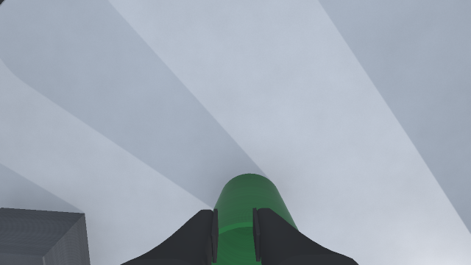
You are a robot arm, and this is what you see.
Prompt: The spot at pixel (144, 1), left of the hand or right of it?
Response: left

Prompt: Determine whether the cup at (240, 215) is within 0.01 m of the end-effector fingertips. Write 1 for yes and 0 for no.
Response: 0

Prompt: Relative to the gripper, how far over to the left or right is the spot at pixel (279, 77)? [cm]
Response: right: 3.5 cm

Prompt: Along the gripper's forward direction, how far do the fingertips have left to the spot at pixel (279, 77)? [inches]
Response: around 3.8 in

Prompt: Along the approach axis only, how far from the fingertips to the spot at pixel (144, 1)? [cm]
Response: around 10.1 cm

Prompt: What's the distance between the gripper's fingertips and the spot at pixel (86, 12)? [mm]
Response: around 186 mm

